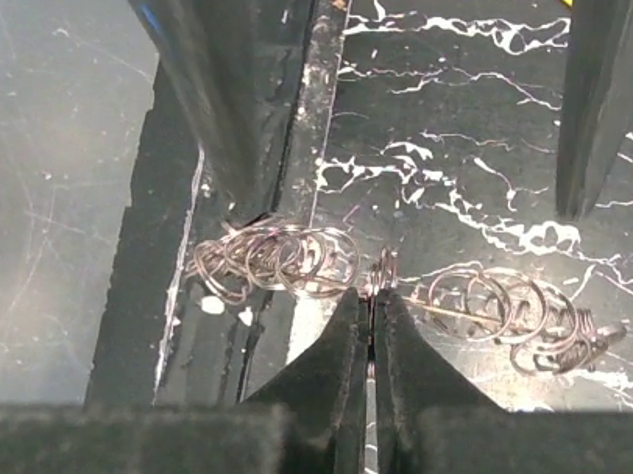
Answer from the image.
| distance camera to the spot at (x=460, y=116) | 46.6 centimetres. |
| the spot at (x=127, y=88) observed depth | 52.2 centimetres. |
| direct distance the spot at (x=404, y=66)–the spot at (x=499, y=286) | 18.8 centimetres. |
